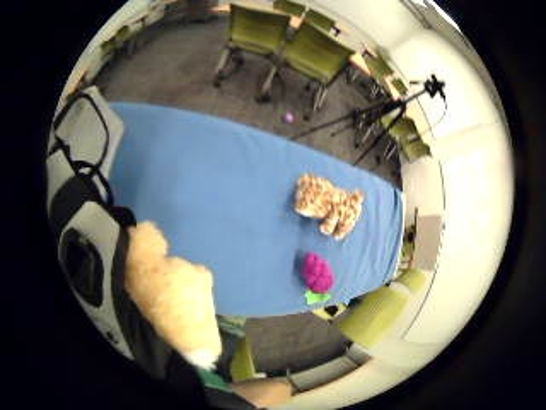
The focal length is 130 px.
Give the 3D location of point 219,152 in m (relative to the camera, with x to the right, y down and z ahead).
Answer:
(-0.104, -0.080, 0.212)

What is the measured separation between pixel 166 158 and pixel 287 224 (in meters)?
0.258

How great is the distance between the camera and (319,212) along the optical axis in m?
0.233

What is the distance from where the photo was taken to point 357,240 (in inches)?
14.03

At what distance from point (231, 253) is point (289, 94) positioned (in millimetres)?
1719

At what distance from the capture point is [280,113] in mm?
1193

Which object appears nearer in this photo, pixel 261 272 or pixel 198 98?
pixel 261 272

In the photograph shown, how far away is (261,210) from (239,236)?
6.1 cm

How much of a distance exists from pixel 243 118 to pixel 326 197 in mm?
1160

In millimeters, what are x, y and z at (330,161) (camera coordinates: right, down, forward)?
(145, -98, 330)

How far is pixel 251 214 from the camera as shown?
22.5 centimetres

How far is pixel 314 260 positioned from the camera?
0.232 metres

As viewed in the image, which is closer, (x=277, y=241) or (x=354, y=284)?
(x=277, y=241)

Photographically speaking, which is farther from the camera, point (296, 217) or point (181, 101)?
point (181, 101)

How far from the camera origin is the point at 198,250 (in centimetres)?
17.9

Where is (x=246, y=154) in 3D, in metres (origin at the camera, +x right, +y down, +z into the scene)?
(-0.058, -0.081, 0.233)

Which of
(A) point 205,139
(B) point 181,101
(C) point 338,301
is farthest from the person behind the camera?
(B) point 181,101

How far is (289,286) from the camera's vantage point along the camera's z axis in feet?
0.793

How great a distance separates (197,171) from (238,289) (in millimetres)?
219

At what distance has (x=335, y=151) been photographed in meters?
1.379

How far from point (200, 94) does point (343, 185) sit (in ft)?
4.746

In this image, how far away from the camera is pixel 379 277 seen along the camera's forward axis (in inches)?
15.69

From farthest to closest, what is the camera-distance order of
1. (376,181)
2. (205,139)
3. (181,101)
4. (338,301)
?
(181,101)
(376,181)
(338,301)
(205,139)
